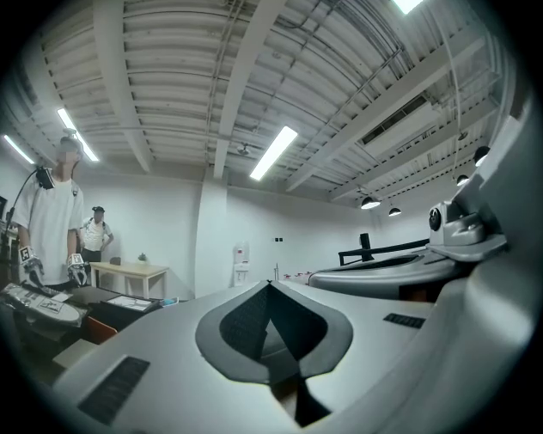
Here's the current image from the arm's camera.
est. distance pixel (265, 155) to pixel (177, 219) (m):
2.19
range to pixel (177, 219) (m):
2.37
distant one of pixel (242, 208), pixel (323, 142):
pixel (242, 208)
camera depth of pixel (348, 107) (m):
1.52
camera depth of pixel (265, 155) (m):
1.79
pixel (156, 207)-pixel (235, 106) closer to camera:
pixel (235, 106)
